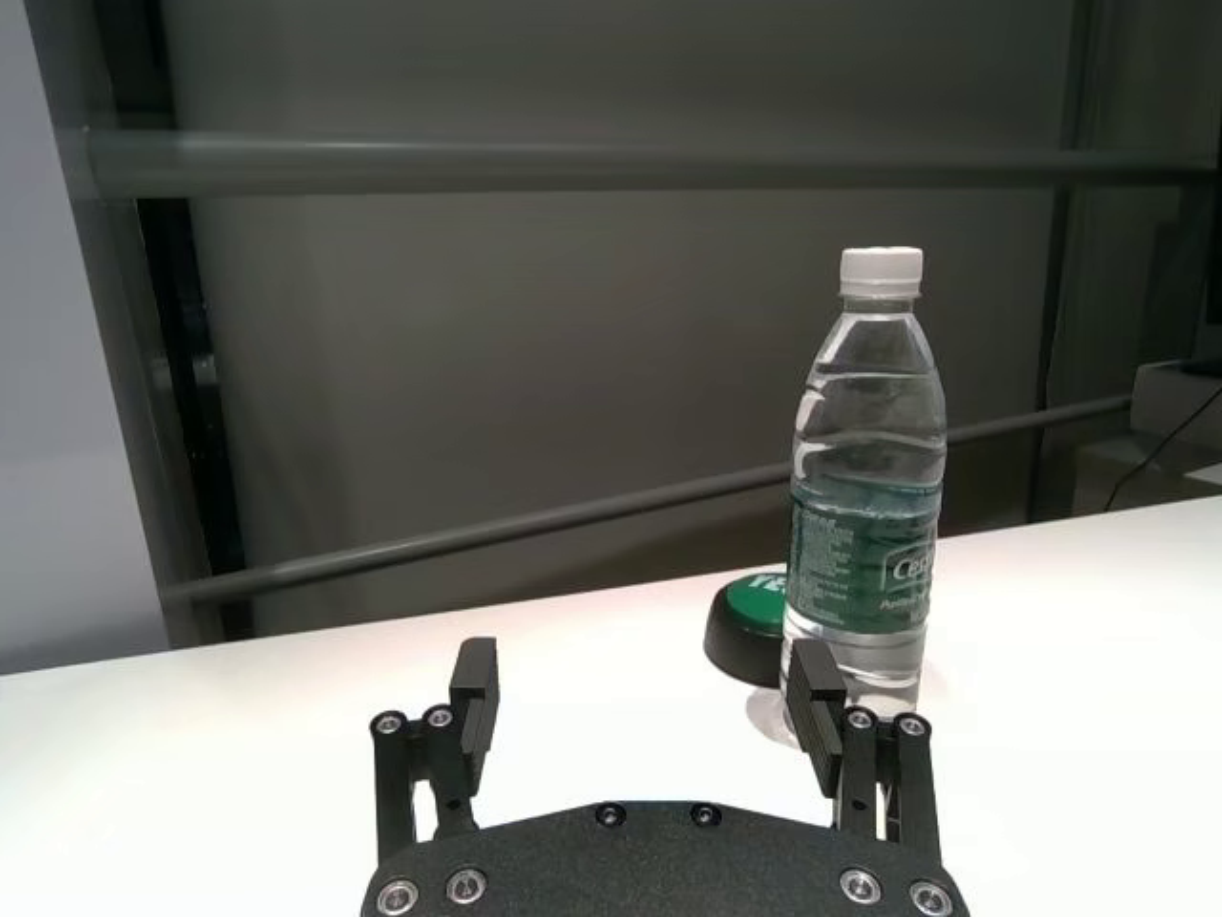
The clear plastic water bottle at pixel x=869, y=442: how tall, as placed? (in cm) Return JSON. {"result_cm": 22.0}
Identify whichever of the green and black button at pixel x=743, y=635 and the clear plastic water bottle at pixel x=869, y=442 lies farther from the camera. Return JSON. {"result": "green and black button"}
